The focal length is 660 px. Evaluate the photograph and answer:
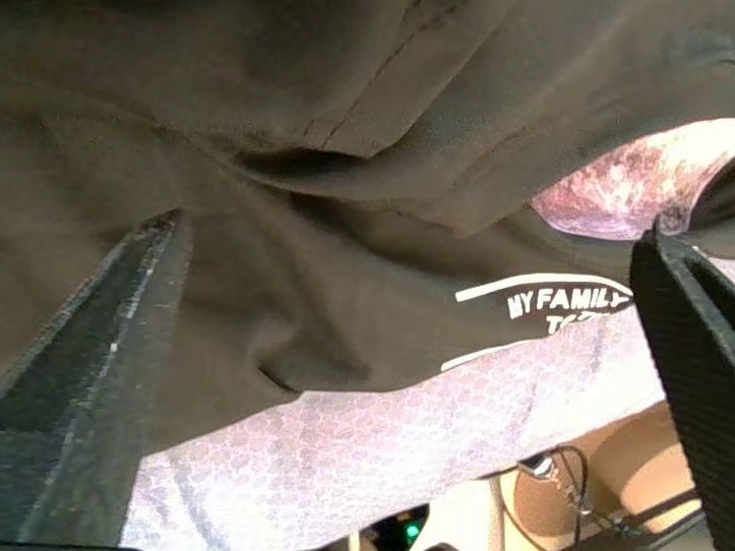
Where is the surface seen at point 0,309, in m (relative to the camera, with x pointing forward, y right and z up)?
(0.144, -0.081, -0.007)

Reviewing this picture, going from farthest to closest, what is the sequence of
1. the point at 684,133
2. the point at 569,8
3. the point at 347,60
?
the point at 684,133, the point at 569,8, the point at 347,60

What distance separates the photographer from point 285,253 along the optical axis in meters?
0.17

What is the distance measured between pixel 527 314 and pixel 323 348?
0.07 meters

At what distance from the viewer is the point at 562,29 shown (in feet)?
0.48

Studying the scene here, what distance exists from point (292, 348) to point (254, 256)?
0.03m

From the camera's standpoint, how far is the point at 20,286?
0.475ft

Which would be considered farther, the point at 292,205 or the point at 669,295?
the point at 292,205

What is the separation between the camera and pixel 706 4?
168 millimetres

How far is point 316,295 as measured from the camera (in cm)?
17.4

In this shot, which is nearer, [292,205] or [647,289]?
[647,289]

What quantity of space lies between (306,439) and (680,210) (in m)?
0.15

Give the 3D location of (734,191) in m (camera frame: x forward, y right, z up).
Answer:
(0.234, 0.130, 0.030)

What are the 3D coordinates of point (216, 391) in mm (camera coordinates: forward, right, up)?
(177, -40, -31)

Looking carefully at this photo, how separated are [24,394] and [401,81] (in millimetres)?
84

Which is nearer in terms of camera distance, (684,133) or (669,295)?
(669,295)

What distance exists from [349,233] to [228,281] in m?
0.03

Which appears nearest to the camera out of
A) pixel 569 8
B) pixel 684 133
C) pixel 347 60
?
pixel 347 60

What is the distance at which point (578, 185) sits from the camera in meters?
0.20

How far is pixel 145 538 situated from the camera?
0.22 metres

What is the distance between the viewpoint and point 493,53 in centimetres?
14.3

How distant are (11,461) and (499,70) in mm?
119

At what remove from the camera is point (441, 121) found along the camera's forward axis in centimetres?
14.5
